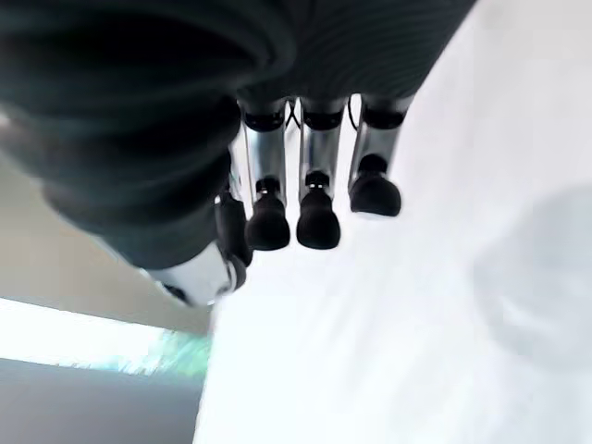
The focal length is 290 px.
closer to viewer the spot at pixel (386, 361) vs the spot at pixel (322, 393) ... the spot at pixel (386, 361)
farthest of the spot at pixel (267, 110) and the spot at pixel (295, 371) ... the spot at pixel (295, 371)
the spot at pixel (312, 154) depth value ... 13.1 cm
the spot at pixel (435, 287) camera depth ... 27.4 cm
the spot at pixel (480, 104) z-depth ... 29.2 cm
